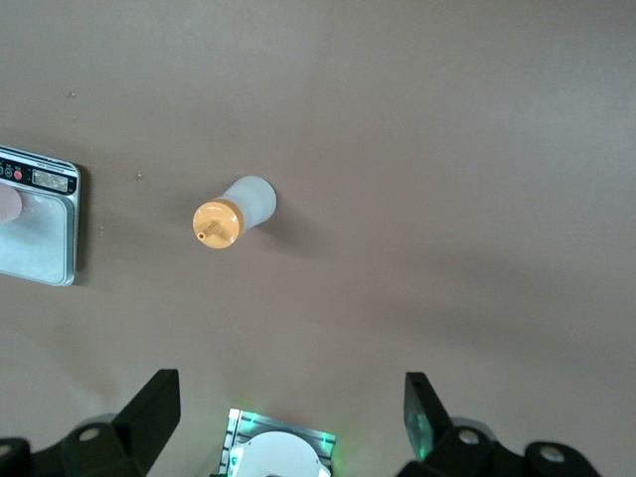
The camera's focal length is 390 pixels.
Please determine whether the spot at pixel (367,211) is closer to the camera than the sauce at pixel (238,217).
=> no
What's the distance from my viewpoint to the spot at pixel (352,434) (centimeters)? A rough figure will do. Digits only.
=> 68
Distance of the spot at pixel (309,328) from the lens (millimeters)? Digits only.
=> 626
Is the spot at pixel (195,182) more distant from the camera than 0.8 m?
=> no
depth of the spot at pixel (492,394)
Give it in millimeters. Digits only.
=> 628
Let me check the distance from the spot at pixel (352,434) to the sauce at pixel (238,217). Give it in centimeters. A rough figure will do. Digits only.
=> 48
